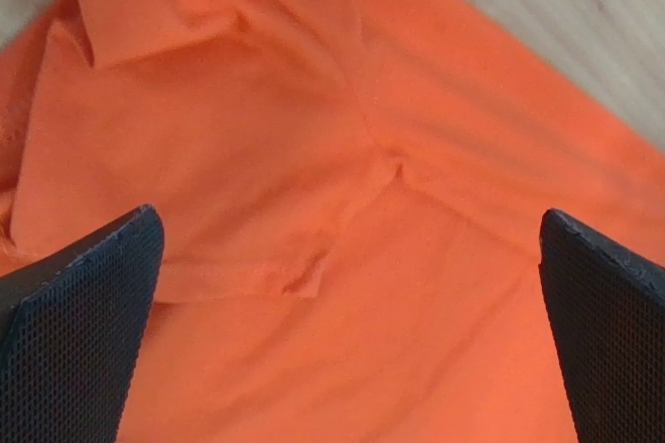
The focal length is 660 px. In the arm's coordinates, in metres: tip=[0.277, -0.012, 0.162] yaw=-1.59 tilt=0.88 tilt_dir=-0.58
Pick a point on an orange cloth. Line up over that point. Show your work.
Orange cloth: at (256, 84)
Where the gripper would land: (150, 126)
Error right in the picture ≈ 0.051 m
Error up in the picture ≈ 0.016 m
Picture right, in the arm's axes = (cos(yaw), sin(yaw)) = (cos(-1.59), sin(-1.59)) = (-0.019, -1.000)
Picture up, in the arm's axes = (-sin(yaw), cos(yaw)) = (1.000, -0.019)
Move = error right · picture right + error up · picture up = 0.051 · (-0.019, -1.000) + 0.016 · (1.000, -0.019) = (0.015, -0.051) m
Goal = tip + move = (0.277, -0.012) + (0.015, -0.051) = (0.292, -0.063) m
Length of the move = √(0.015² + (-0.051)²) = 0.053 m
Lined up to begin with (within 0.02 m)? 0.053 ≥ 0.02, so no
